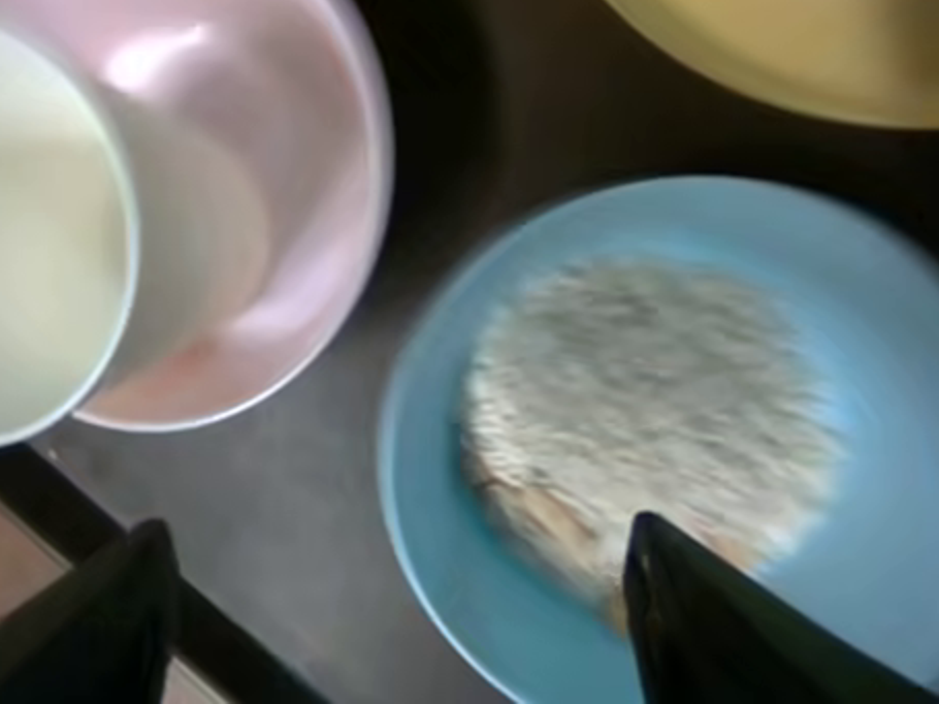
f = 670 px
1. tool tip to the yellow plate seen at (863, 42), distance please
16.1 cm
